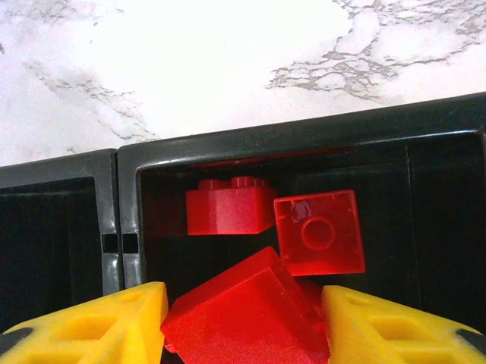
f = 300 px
the tilted red brick at 250,311 sideways distance from gripper (cm) = 0.2 right
depth at the tilted red brick at 250,311 (cm) = 8.4
